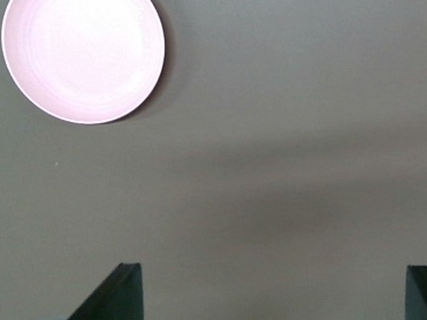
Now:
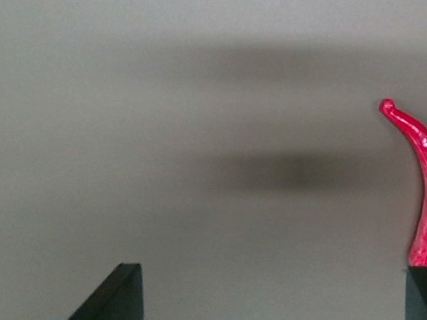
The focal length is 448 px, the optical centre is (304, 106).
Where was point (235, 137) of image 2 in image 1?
[364, 59]
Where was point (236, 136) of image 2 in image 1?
[365, 58]
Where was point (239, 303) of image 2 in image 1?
[380, 173]
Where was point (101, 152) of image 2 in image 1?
[286, 81]
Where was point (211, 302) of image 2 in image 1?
[361, 174]
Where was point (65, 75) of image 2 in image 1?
[262, 36]
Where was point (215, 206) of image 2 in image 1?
[357, 106]
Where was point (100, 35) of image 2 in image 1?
[280, 9]
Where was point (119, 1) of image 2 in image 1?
out of view
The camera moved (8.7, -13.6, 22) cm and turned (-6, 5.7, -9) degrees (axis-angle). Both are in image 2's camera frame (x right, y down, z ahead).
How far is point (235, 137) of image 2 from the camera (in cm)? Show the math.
In image 1: (364, 59)
Lens distortion: small
With the camera's turn undone = (364, 59) rotated by (6, -5.7, 9) degrees = (330, 18)
Parallax in y = 18 - 137 = -119 px
Pixels from centre = 18 - 106 = -88 px
Depth = (focal length * move down - pixels from centre * move ahead) / parallax = (448 * (-13.6) - (-88) * 22) / (-119) = (-6092.8 - (-1936)) / (-119) = -4156.8 / (-119) = 34.9 cm
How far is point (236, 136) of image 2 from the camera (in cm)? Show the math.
In image 1: (365, 58)
Lens distortion: small
With the camera's turn undone = (365, 58) rotated by (6, -5.7, 9) degrees = (331, 17)
Parallax in y = 17 - 136 = -119 px
Pixels from centre = 17 - 106 = -89 px
Depth = (focal length * move down - pixels from centre * move ahead) / parallax = (448 * (-13.6) - (-89) * 22) / (-119) = (-6092.8 - (-1958)) / (-119) = -4134.8 / (-119) = 34.7 cm
